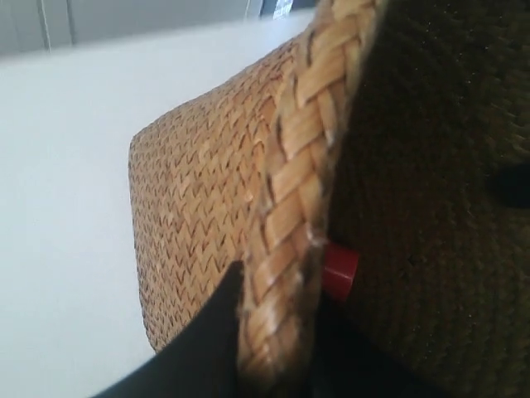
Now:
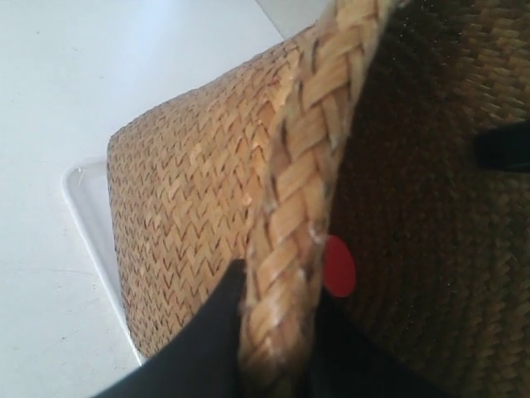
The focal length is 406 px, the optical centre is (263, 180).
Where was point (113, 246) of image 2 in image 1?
hidden
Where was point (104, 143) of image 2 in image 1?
hidden
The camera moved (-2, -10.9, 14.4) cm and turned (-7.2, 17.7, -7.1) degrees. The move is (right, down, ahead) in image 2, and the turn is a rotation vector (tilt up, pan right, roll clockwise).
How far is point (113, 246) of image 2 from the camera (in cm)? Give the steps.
Same point in image 1: hidden, so can't triangulate
Estimated depth ≈ 41.1 cm
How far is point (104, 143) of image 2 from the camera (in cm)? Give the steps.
Same point in image 1: hidden, so can't triangulate
Estimated depth ≈ 47.3 cm
